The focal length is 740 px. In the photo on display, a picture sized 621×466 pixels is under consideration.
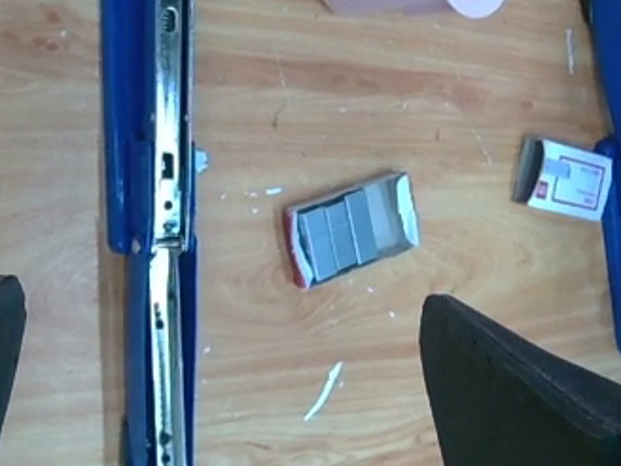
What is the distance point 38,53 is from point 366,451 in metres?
0.26

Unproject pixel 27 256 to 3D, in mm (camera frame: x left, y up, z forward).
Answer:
(112, -10, 283)

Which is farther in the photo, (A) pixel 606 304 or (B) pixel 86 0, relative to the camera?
(A) pixel 606 304

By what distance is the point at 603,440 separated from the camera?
0.08 meters

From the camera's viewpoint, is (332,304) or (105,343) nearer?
(105,343)

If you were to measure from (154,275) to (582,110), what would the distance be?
0.30 m

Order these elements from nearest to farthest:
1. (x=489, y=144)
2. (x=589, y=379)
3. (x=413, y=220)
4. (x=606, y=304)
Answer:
(x=589, y=379), (x=413, y=220), (x=489, y=144), (x=606, y=304)

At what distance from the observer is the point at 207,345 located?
33.6 centimetres

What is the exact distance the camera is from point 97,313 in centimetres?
30.3

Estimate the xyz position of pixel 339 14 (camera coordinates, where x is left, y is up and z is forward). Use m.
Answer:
(-0.013, 0.102, 0.347)

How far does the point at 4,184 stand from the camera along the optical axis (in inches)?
10.78

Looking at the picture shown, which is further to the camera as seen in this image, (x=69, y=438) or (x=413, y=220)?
(x=413, y=220)

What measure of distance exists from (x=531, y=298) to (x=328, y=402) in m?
0.15

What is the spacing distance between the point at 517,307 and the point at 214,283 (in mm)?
207

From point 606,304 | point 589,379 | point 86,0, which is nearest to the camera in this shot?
point 589,379

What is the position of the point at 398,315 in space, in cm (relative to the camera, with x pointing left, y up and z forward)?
(-4.5, -4.3, 40.2)

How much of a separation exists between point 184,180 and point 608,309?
1.097 ft

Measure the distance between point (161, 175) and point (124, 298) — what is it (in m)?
0.06

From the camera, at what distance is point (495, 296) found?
443 mm

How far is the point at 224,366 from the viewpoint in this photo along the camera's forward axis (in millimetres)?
343

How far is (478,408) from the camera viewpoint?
0.12m

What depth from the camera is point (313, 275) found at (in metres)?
0.35

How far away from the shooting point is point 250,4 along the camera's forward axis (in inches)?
12.87
